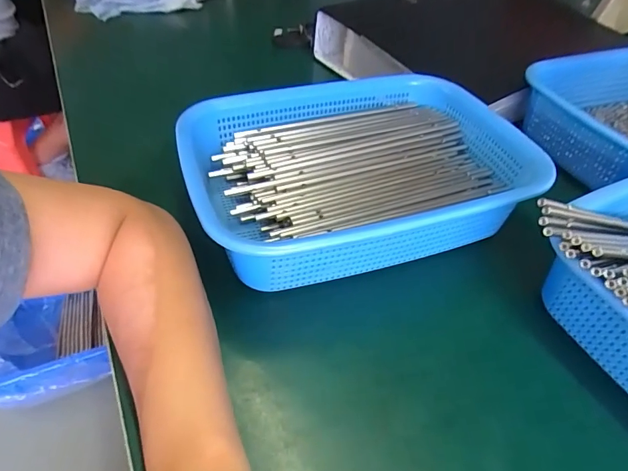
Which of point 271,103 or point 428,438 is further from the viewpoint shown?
point 271,103

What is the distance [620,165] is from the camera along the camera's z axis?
39.9cm

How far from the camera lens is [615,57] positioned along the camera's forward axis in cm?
51.4

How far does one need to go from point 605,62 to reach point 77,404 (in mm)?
1141

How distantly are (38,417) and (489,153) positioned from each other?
1040 mm

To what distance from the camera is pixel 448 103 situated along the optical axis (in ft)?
1.446

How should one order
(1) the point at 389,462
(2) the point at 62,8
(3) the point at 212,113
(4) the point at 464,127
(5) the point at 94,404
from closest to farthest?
(1) the point at 389,462 → (3) the point at 212,113 → (4) the point at 464,127 → (2) the point at 62,8 → (5) the point at 94,404

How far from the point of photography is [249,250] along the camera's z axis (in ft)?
0.882

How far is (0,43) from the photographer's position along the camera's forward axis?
0.795 m

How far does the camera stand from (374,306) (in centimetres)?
32.8

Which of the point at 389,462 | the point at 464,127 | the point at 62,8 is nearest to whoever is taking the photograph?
the point at 389,462

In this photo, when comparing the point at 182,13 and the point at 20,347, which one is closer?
the point at 182,13

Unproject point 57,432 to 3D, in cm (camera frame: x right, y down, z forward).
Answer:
(-56.6, 43.4, 92.1)

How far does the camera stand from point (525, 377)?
0.990ft

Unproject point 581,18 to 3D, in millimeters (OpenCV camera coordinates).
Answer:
(399, -324, 650)

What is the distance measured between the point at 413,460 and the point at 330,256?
0.140 metres

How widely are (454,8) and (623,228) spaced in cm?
47.0

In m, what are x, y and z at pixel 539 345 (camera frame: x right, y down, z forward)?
(0.168, 0.082, 0.322)

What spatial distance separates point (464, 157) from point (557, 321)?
176 millimetres

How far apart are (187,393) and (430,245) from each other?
0.708 feet

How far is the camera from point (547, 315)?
0.338m

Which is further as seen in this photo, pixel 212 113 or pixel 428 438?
pixel 212 113

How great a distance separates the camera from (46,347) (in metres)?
1.009
